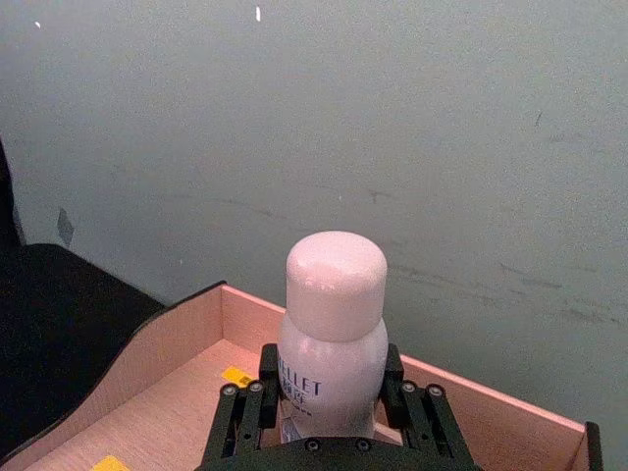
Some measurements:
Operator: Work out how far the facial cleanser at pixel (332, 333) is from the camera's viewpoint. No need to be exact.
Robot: Depth: 124mm.
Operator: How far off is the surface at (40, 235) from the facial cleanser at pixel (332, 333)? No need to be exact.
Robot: I'd say 868mm.
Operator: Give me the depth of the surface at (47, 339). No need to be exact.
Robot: I'd estimate 471mm.
